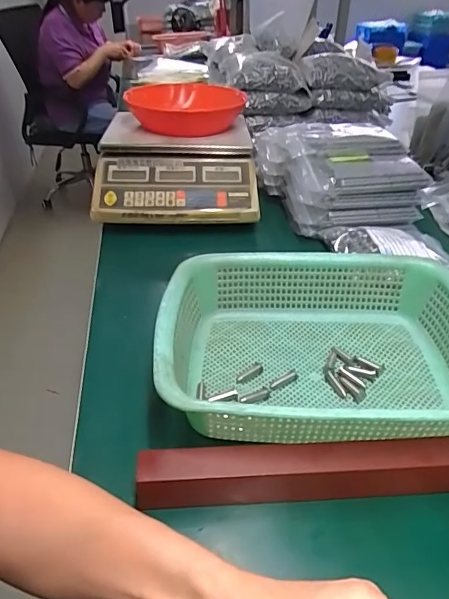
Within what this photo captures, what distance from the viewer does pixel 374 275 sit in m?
0.488

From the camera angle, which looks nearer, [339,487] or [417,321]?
[339,487]

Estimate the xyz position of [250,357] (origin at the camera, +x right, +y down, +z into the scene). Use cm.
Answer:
(2.8, 6.1, 46.7)

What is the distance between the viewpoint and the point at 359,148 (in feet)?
2.269

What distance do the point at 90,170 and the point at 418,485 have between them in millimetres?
2269

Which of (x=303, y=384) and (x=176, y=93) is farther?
(x=176, y=93)

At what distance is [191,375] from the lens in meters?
0.429

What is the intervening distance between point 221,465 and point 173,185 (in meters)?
0.476

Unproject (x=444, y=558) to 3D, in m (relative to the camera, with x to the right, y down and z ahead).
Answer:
(0.175, 0.205, 0.350)

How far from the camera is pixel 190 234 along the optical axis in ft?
2.237

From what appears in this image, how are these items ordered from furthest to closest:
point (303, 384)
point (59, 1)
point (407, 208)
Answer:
1. point (59, 1)
2. point (407, 208)
3. point (303, 384)

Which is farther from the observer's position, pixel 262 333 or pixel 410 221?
pixel 410 221

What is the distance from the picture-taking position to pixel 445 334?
0.454m

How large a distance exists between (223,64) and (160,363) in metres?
0.899

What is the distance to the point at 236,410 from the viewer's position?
0.319 m

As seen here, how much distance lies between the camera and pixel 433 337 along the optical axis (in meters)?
0.472

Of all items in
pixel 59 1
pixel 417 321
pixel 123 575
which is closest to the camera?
pixel 123 575

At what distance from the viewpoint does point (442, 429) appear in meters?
0.348

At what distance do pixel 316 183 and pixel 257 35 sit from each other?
662 mm

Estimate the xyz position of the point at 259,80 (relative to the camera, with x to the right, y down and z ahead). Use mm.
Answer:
(73, -451, 907)

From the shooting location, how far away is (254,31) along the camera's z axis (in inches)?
43.06

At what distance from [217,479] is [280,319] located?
229 mm

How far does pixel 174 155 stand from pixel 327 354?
408mm
